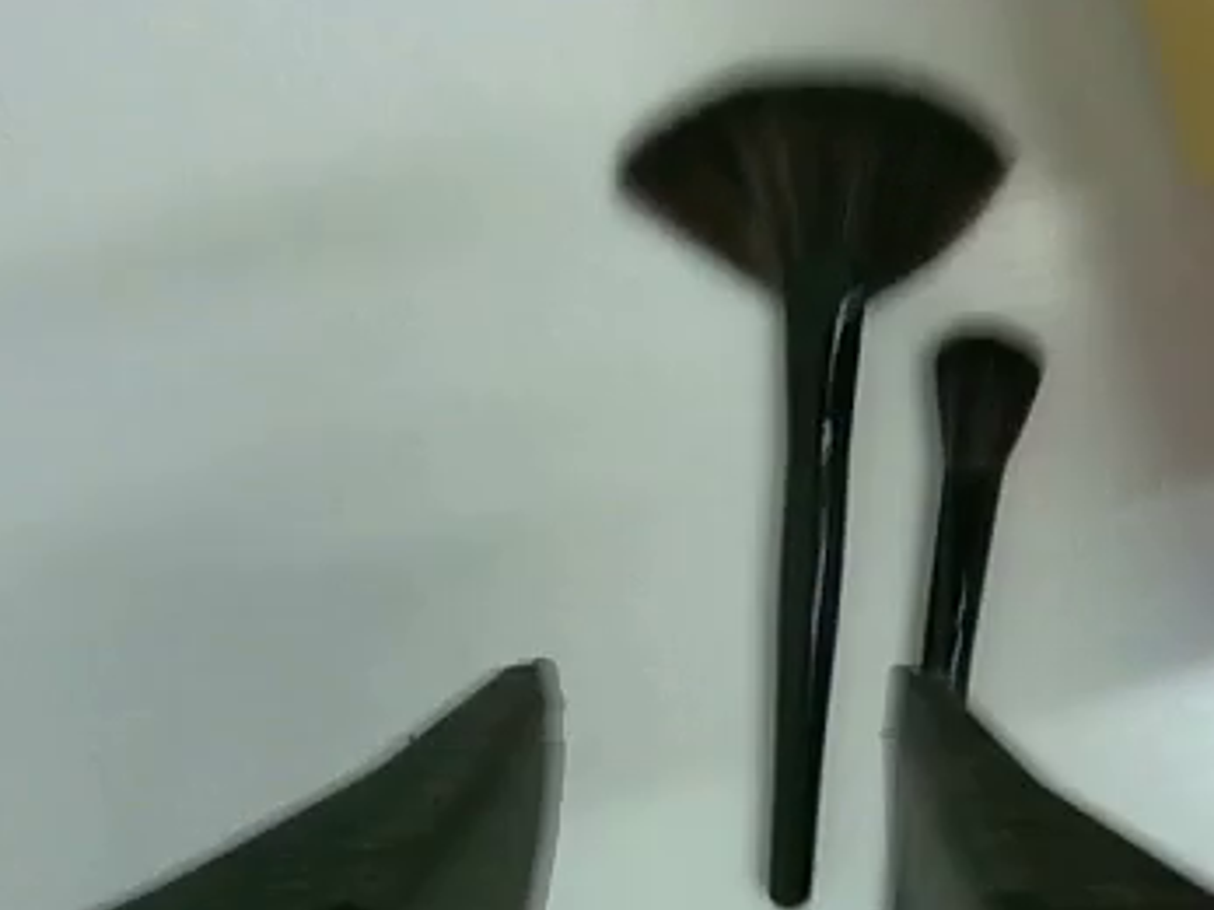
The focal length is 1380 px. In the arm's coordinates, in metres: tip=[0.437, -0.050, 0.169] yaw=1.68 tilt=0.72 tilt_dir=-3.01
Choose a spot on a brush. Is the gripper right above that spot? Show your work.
Brush: at (834, 180)
Going straight down, the gripper lands at: (765, 498)
Error right in the image ≈ 0.016 m
Error up in the image ≈ 0.069 m
Image right, in the arm's axes = (cos(yaw), sin(yaw)) = (cos(1.68), sin(1.68)) = (-0.109, 0.994)
Image up, in the arm's axes = (-sin(yaw), cos(yaw)) = (-0.994, -0.109)
Move = error right × image right + error up × image up = 0.016 × (-0.109, 0.994) + 0.069 × (-0.994, -0.109) = (-0.070, 0.008) m
Target = tip + move = (0.437, -0.050) + (-0.070, 0.008) = (0.367, -0.042) m
Length of the move = √((-0.070)² + 0.008²) = 0.070 m
Lined up (within 0.02 m)? 0.070 ≥ 0.02, so no
